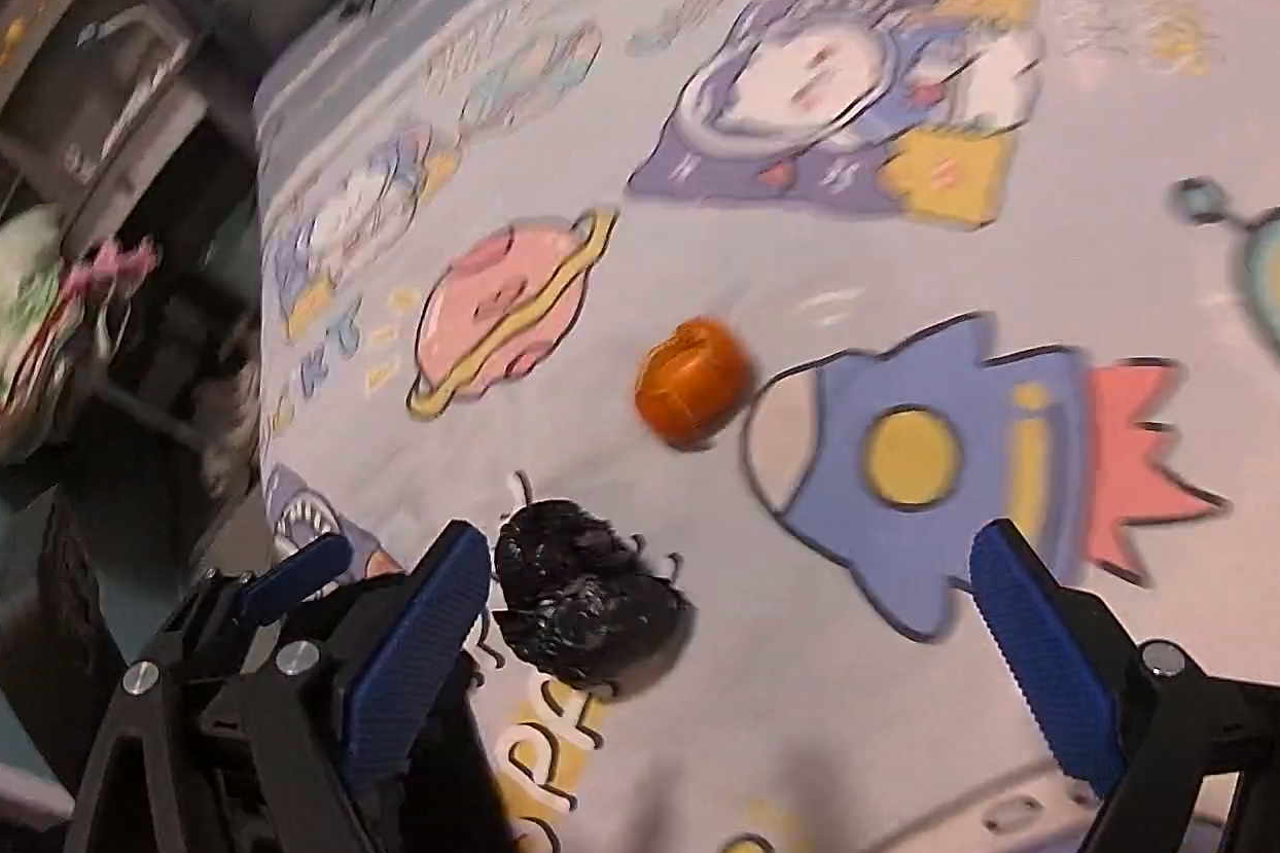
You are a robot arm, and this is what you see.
1. distance from camera to the bag @ (580,597)?
A: 0.617 meters B: 1.012 meters C: 0.376 meters D: 0.229 meters
D
2. width of the peel @ (694,381)?
A: 0.059 meters B: 0.085 meters
A
